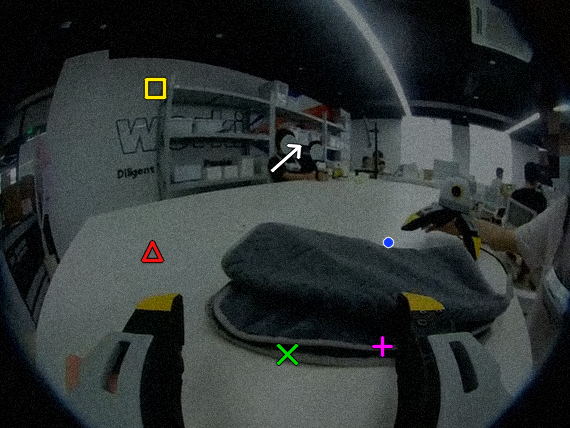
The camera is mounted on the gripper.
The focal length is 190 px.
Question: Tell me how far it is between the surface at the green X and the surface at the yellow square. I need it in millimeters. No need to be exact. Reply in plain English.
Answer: Around 2856 millimeters, point to point.

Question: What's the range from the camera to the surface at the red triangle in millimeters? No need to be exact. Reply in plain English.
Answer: 297 millimeters, roughly.

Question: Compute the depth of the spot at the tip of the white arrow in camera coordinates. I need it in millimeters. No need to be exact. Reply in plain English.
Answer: Estimated at 3368 millimeters.

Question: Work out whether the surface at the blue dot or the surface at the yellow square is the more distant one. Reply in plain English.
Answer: The surface at the yellow square.

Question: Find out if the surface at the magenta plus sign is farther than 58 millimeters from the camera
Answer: yes

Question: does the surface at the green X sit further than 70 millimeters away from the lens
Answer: yes

